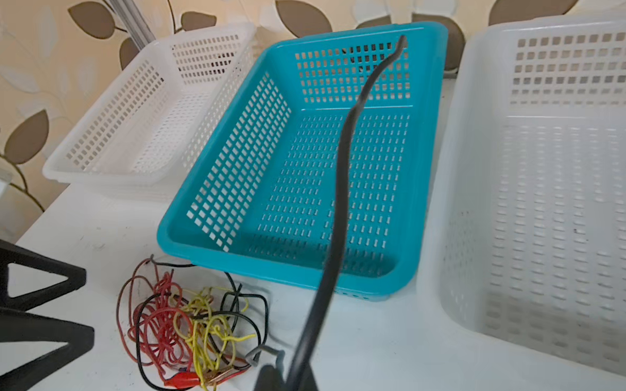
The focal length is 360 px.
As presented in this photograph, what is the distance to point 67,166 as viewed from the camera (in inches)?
20.99

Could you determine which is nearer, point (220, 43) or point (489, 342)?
point (489, 342)

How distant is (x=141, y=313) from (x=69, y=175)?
0.231m

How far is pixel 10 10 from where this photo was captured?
0.581 metres

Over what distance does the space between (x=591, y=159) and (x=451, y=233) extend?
218mm

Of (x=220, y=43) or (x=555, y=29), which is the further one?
(x=220, y=43)

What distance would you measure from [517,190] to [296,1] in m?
0.429

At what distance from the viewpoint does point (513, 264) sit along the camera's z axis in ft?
1.168

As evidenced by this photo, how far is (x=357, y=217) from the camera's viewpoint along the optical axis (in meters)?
0.438

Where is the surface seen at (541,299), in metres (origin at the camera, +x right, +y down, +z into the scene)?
(0.196, 0.083, 0.333)

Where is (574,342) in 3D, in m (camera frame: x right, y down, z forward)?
(0.207, 0.109, 0.310)

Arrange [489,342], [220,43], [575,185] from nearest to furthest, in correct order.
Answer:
[489,342] < [575,185] < [220,43]

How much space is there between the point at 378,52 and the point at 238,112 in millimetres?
205

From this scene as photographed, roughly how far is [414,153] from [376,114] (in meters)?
0.098

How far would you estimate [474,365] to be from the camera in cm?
32.1

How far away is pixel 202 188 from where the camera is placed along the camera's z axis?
41.3cm

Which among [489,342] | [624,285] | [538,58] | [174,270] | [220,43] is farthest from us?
[220,43]

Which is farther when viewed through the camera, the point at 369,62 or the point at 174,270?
the point at 369,62

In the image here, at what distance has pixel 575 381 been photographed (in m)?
0.215

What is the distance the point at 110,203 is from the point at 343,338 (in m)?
0.454

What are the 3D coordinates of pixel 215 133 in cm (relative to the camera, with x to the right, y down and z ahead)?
(-12.4, -7.3, 43.8)

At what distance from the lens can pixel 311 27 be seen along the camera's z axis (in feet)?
2.014

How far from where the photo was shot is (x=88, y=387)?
0.401 metres
